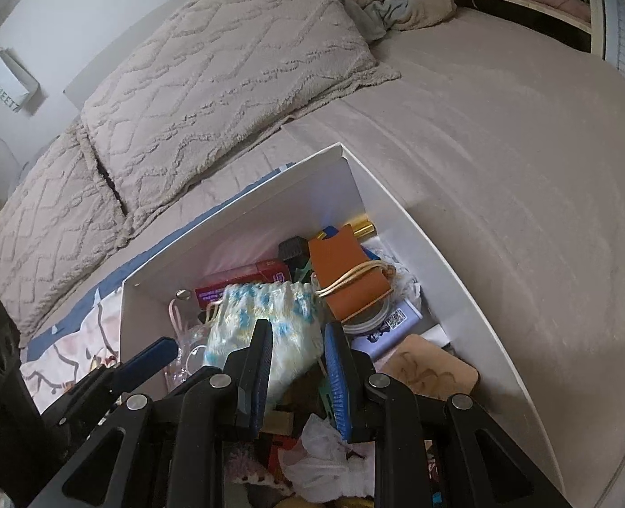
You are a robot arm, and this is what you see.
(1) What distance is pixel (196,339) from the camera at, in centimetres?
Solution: 21.6 cm
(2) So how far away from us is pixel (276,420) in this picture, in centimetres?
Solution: 16.9 cm
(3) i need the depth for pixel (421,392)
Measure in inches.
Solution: 5.9 in
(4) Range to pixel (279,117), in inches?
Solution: 19.2 in
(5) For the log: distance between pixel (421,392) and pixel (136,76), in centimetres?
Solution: 70.8 cm
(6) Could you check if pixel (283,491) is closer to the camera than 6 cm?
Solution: no
